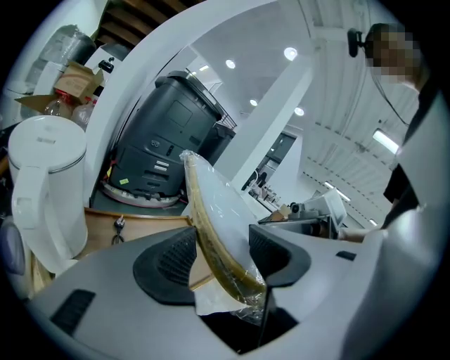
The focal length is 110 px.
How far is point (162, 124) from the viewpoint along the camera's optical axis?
57.8 centimetres

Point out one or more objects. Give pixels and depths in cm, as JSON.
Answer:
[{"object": "slippers", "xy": [211, 211], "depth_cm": 9.9}]

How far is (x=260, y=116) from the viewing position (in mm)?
772

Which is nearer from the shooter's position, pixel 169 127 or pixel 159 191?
pixel 169 127

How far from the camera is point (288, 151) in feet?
17.292

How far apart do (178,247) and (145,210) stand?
93.7 centimetres

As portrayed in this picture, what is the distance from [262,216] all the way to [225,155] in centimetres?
72.9

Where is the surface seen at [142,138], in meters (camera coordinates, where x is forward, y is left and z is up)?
(0.544, 0.510, 0.238)

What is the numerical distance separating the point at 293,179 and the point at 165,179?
5.755 m

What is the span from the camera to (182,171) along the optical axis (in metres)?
0.881

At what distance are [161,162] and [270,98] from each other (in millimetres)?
1044

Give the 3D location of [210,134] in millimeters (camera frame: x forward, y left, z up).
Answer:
(1181, 157, 494)

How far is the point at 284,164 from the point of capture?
17.373 ft

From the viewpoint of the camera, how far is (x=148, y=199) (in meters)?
0.739

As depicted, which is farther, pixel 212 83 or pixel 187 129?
pixel 212 83

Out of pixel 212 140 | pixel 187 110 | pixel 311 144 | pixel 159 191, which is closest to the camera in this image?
pixel 187 110

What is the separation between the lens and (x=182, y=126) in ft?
2.199

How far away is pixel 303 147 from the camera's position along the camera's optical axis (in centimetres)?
275.7
